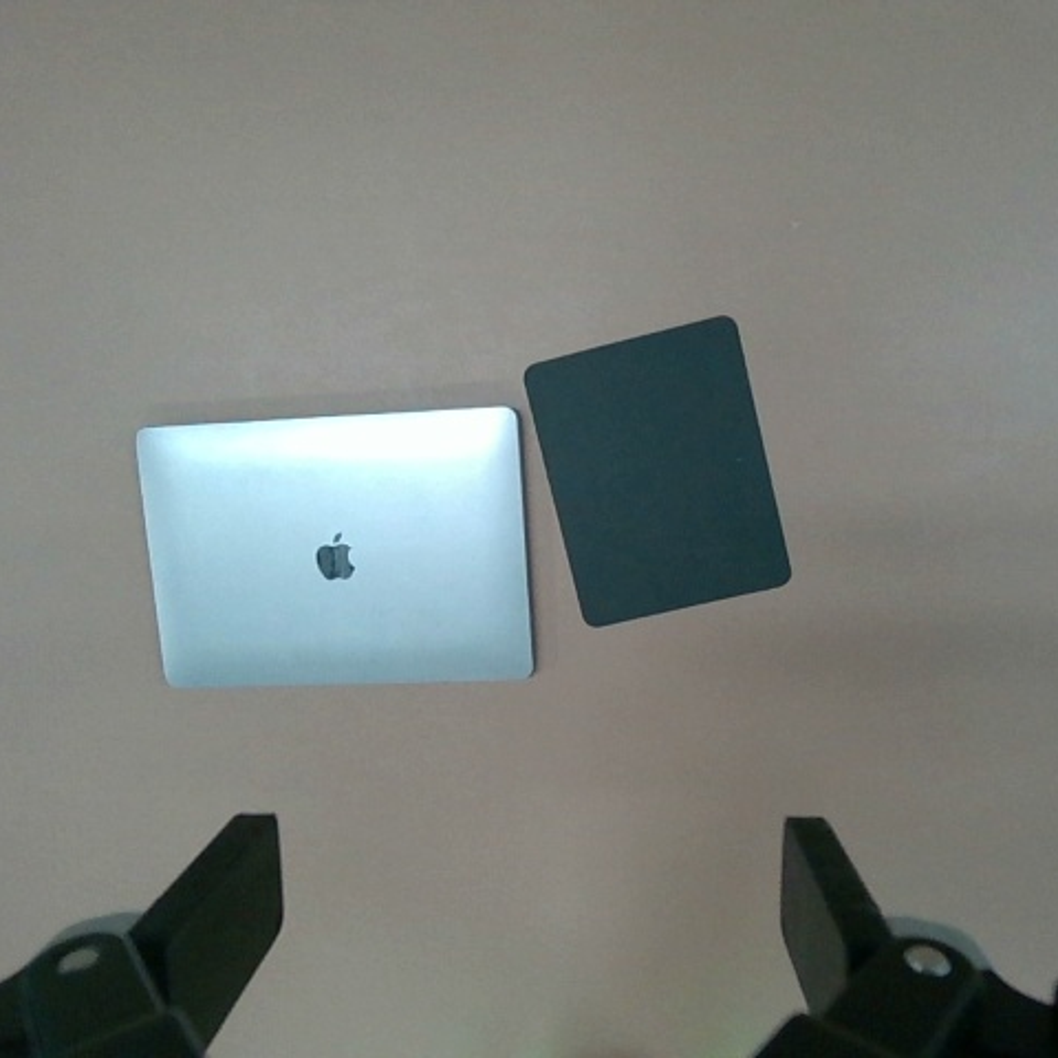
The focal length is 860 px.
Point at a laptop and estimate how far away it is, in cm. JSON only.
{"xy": [340, 549], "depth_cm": 66.8}
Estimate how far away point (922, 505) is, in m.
0.642
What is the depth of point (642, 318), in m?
0.637
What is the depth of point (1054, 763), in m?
0.660
